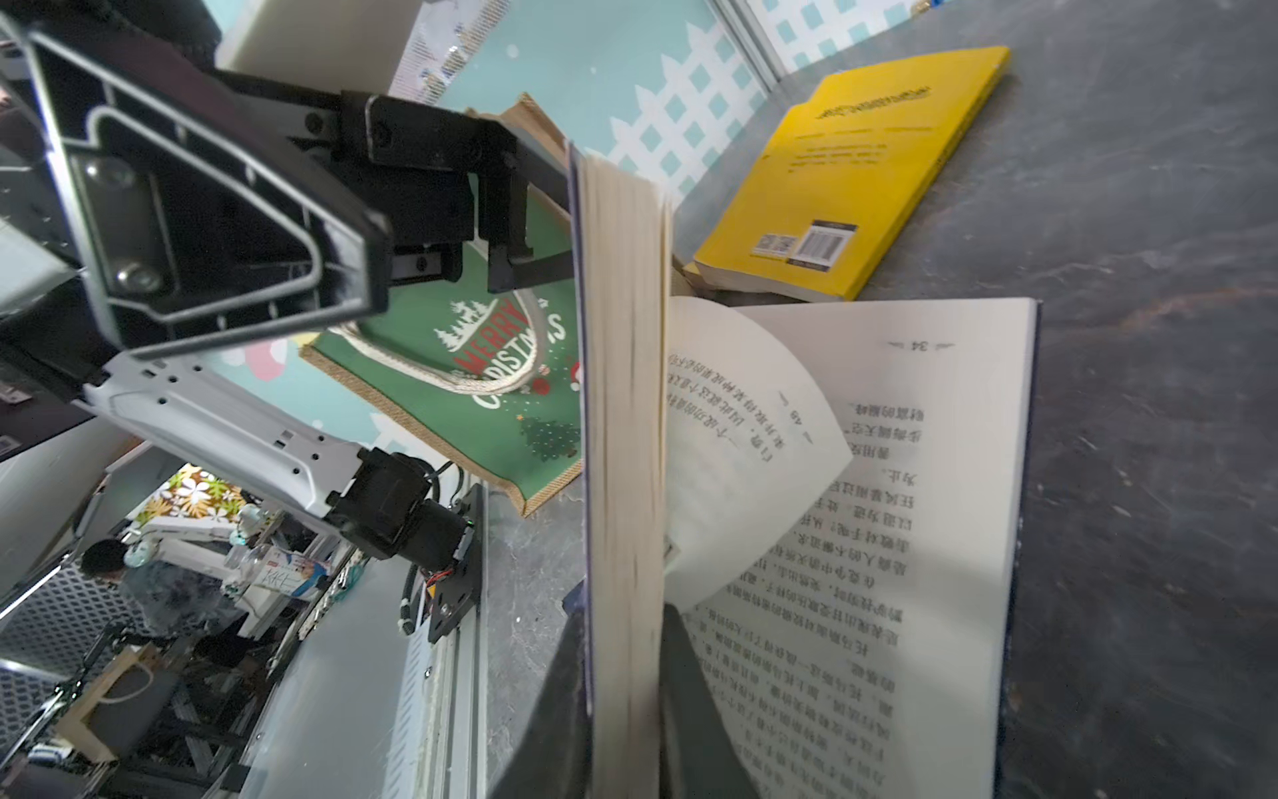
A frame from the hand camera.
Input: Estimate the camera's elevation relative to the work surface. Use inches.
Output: 7.8
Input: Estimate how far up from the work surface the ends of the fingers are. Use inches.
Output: 5.0
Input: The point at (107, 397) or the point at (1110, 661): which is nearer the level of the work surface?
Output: point at (1110, 661)
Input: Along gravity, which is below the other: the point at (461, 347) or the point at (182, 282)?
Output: point at (461, 347)
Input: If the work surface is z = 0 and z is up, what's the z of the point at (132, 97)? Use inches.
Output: 10.1
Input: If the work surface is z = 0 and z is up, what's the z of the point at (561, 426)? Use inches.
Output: 1.7
